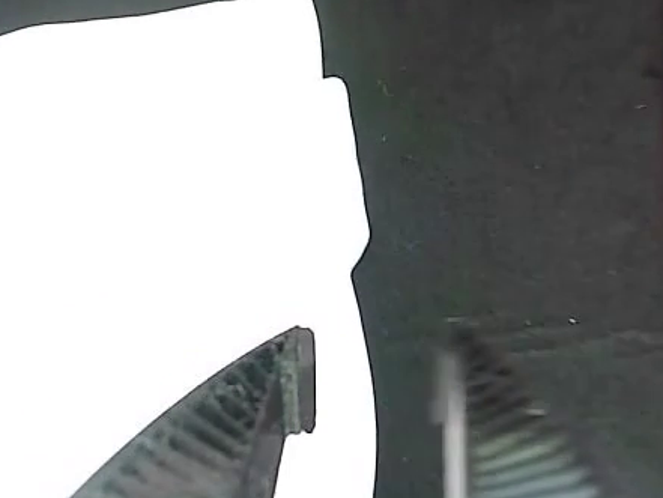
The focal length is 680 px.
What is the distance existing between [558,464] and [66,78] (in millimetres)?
172

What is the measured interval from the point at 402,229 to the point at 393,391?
5.2 centimetres

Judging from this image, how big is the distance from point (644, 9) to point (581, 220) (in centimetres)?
6.5

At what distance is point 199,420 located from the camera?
0.334ft

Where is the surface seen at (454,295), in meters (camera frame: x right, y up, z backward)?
(0.039, -0.015, -0.213)

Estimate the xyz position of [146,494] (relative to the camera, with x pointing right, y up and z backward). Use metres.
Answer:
(-0.023, -0.031, -0.088)

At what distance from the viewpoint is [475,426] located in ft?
0.330

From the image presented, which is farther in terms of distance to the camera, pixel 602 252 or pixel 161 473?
pixel 602 252

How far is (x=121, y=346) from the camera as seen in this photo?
0.197 m

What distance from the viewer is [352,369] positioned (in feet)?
0.706

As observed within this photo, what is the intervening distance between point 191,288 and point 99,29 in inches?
3.43

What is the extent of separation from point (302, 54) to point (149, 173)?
5.9cm

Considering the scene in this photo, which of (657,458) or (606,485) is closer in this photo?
(606,485)

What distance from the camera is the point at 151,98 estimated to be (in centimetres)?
19.7

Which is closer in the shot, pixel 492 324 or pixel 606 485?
pixel 606 485

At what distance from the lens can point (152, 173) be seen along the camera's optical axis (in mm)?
196

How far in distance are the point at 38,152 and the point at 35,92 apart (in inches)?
0.72

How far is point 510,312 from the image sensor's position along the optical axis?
212mm

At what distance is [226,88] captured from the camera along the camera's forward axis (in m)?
0.201

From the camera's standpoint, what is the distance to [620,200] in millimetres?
205

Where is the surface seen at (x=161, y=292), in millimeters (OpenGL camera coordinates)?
(-48, -12, -196)
